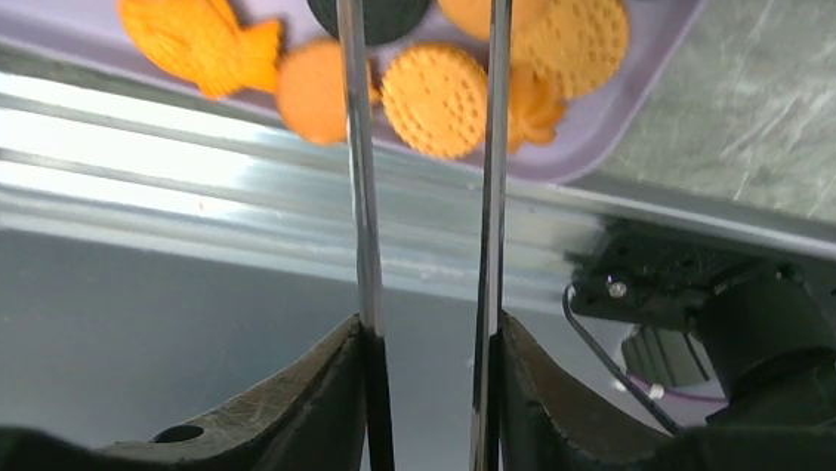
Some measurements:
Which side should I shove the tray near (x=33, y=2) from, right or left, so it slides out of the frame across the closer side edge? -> right
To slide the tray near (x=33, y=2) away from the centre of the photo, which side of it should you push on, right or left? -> right
